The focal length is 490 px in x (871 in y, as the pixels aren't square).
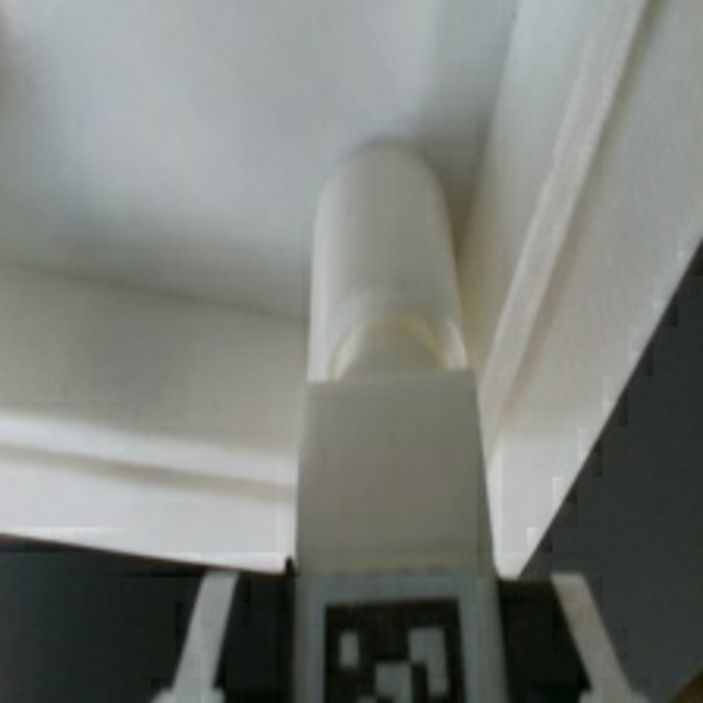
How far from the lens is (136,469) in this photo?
115mm

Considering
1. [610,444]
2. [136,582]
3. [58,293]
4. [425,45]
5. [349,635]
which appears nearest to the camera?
[349,635]

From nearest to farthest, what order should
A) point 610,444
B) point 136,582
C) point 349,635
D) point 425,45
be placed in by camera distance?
point 349,635
point 425,45
point 610,444
point 136,582

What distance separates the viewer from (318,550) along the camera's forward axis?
0.229 feet

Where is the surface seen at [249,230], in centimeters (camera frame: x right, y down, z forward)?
(-2.6, -1.6, 12.0)

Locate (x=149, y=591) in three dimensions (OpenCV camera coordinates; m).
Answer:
(-0.086, 0.057, 0.206)

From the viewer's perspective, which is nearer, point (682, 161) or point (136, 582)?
point (682, 161)

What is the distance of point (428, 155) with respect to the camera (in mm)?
111

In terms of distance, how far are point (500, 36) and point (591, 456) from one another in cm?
10.0

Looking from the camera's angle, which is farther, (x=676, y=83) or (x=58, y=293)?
(x=58, y=293)

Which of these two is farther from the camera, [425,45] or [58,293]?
[58,293]

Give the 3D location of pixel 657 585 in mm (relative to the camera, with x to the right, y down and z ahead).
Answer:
(124, 56, 206)

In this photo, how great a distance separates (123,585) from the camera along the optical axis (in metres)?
0.203

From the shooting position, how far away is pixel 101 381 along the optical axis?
114 millimetres

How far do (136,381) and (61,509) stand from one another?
1.10 inches

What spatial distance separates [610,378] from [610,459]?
7.6 centimetres

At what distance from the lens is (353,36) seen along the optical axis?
0.325 ft

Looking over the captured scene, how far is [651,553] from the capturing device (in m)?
0.194

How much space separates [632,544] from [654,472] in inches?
1.11

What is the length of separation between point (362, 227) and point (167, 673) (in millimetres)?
199

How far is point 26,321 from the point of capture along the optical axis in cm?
11.7

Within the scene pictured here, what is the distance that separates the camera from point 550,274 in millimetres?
90
